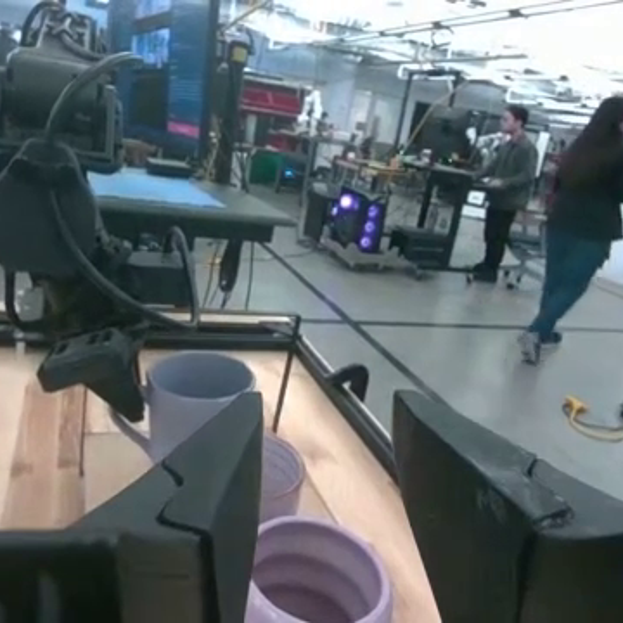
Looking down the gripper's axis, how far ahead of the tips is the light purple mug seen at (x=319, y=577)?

0.154 m.

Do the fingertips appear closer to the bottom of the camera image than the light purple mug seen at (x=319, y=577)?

No.

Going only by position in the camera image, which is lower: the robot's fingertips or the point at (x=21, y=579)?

The point at (x=21, y=579).

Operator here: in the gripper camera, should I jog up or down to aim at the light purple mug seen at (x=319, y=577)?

Down.

